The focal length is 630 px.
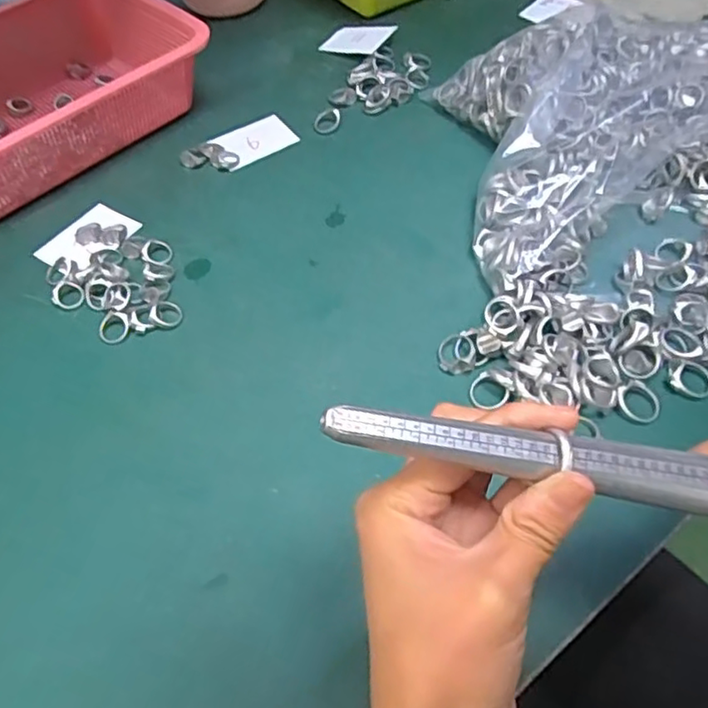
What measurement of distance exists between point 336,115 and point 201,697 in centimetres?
48.8

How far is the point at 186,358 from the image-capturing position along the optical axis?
0.436 m

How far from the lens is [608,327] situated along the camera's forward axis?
0.430 m

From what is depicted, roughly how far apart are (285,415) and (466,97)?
35.2 centimetres

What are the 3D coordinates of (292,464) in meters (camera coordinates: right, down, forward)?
(-0.039, 0.067, 0.387)

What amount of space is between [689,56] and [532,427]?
490 millimetres

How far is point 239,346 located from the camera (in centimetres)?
44.0

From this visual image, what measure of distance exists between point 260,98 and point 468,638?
0.563 metres

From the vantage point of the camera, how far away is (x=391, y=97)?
605 millimetres

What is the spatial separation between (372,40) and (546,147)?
27.5 cm

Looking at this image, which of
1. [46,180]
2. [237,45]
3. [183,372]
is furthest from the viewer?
[237,45]

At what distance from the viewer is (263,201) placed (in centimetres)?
53.7

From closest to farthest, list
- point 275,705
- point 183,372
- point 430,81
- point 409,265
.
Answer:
point 275,705, point 183,372, point 409,265, point 430,81

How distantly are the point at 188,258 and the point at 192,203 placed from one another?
0.231ft

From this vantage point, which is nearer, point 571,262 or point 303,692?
point 303,692

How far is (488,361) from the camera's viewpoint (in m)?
0.424

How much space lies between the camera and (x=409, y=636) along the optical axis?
0.674 feet

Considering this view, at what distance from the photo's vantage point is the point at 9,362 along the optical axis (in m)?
0.436

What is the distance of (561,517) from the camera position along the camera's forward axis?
213mm

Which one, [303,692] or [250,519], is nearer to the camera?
[303,692]

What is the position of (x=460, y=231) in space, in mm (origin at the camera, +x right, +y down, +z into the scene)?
(83, -98, 505)

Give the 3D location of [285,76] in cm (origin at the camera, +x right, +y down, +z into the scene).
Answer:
(-7.3, -29.2, 64.5)
